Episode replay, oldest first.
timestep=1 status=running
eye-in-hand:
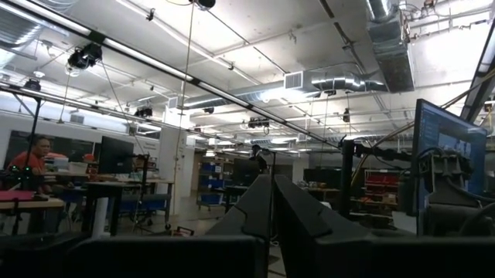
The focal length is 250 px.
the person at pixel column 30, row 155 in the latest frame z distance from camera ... 2.6 m
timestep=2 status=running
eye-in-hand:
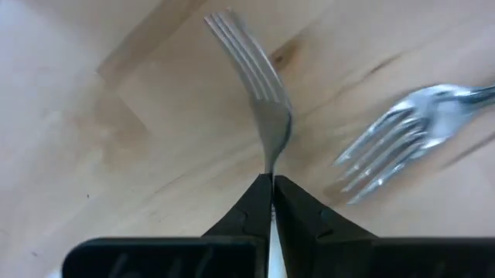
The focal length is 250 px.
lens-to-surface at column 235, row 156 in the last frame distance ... 0.1 m
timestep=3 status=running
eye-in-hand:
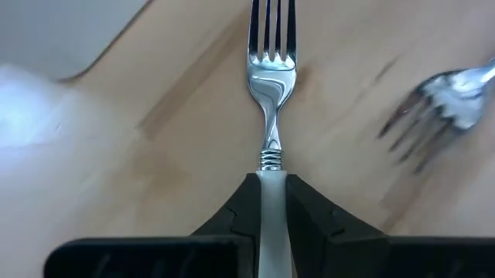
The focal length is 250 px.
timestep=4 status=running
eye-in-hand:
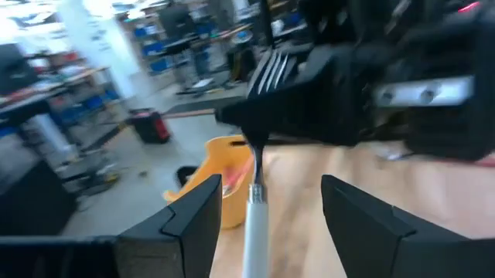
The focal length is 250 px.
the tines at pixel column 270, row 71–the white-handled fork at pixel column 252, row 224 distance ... 0.1 m
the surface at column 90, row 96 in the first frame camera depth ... 4.9 m
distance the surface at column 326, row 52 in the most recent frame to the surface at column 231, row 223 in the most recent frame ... 0.3 m
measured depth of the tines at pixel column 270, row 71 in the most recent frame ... 0.2 m
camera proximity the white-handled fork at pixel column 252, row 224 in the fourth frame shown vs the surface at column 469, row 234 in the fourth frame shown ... the white-handled fork at pixel column 252, row 224 in the fourth frame shown
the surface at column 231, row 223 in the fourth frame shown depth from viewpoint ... 0.4 m
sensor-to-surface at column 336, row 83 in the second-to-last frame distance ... 0.1 m
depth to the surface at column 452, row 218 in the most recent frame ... 0.3 m
